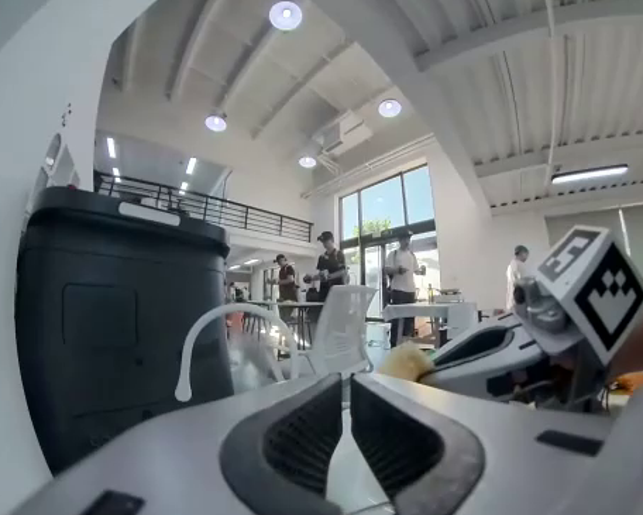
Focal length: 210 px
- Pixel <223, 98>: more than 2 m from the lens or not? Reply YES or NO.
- YES
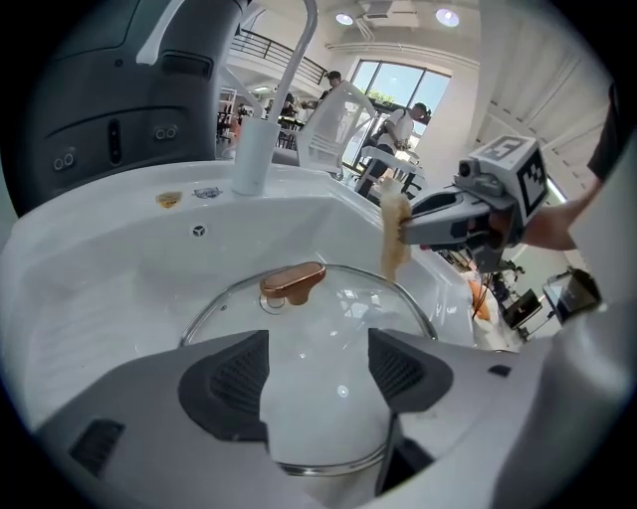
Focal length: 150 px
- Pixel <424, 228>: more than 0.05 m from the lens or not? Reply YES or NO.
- YES
